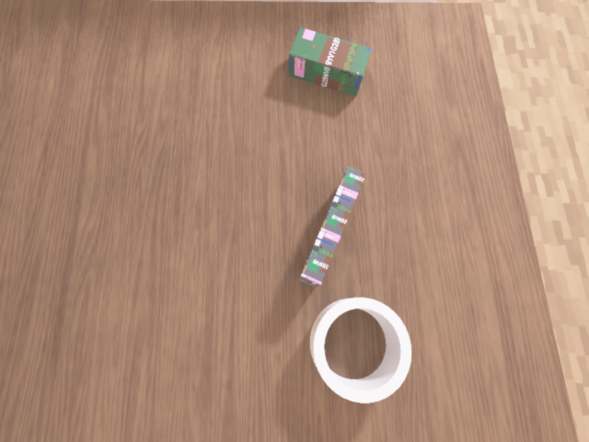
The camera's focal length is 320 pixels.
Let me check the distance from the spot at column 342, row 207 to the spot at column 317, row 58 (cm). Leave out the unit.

20

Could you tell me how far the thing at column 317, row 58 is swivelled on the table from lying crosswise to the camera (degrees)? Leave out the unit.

18

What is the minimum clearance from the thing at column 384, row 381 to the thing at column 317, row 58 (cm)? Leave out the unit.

27

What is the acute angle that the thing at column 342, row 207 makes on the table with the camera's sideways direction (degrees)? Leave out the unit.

66

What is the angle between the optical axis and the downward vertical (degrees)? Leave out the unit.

15

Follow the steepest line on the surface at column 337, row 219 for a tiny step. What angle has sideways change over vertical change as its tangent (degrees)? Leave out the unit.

90

